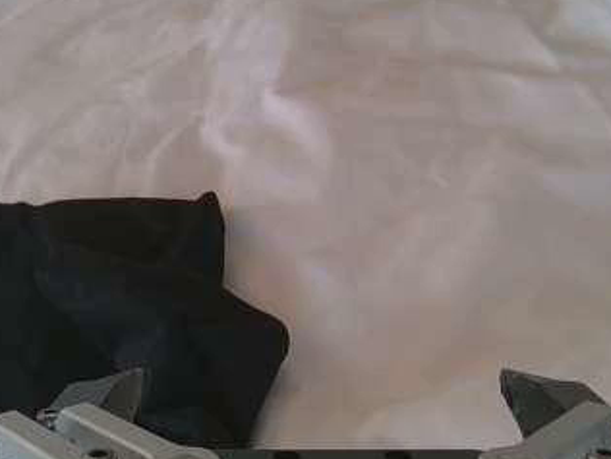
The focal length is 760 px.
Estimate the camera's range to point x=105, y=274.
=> Roughly 15.4 in from the viewpoint.
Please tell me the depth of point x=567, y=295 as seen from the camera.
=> Somewhere near 14.2 in.
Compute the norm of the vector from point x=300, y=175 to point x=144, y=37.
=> approx 13.7 in
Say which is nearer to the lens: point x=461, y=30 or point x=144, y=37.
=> Point x=461, y=30 is in front.
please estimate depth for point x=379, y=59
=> Looks like 23.0 in.
